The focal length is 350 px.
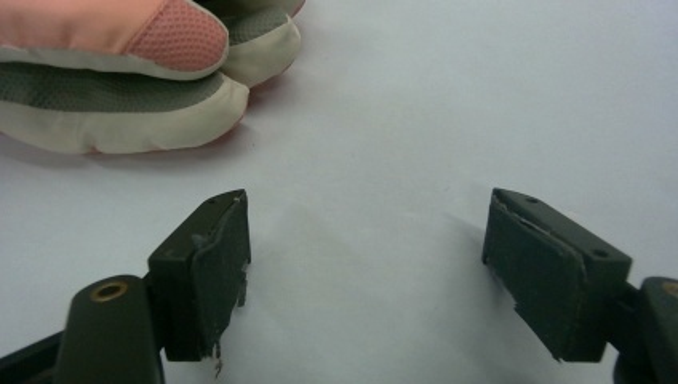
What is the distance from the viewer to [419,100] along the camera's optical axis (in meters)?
0.141

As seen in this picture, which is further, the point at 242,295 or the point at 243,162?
the point at 243,162

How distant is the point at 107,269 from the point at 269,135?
6.8 cm

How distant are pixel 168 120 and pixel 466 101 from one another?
110 millimetres

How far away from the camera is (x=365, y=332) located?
10.0 cm

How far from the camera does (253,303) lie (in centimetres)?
9.7

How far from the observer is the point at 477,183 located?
10.7cm

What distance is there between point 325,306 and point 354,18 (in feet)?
0.440

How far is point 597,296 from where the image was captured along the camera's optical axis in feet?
0.199

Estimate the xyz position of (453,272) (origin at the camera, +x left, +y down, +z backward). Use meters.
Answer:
(-0.034, 0.024, -0.104)

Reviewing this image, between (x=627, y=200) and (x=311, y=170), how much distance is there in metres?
0.110

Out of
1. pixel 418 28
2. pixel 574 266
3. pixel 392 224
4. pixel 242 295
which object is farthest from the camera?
pixel 418 28

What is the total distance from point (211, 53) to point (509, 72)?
0.391ft

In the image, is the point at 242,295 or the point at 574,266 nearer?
the point at 574,266

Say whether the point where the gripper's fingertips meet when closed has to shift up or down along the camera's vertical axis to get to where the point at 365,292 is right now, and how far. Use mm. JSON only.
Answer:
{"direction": "down", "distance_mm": 24}

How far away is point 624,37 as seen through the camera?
157mm

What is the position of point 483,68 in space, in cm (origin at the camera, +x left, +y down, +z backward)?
(-6.3, -5.3, -14.9)

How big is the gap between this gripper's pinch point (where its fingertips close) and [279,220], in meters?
0.029

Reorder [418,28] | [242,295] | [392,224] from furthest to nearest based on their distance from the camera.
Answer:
[418,28] > [392,224] > [242,295]

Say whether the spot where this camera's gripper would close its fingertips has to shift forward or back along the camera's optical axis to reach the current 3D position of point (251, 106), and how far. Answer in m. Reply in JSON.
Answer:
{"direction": "forward", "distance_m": 0.028}

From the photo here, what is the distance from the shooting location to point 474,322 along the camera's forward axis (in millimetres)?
100

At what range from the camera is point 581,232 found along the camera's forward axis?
0.068 metres

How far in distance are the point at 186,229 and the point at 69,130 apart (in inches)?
2.94

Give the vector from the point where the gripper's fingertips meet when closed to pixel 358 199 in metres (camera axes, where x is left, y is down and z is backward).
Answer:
(0.002, -0.004, -0.007)

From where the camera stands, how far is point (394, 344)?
0.321 ft

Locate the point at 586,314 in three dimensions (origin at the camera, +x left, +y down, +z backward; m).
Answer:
(-0.044, 0.022, -0.062)

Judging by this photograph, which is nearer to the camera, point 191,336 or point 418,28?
point 191,336
